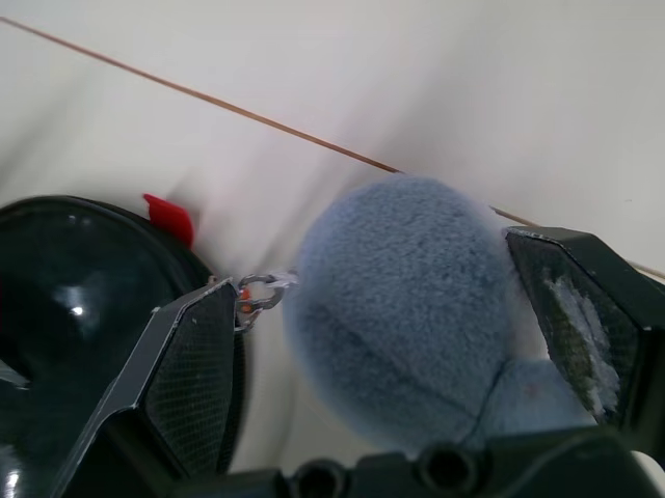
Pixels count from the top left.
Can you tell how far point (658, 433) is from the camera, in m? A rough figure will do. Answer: 0.06
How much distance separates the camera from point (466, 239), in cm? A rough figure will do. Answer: 10
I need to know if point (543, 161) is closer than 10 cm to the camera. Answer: no
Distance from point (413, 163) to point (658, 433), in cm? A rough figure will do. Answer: 14
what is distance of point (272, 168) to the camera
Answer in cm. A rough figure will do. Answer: 19
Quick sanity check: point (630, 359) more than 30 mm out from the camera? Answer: yes
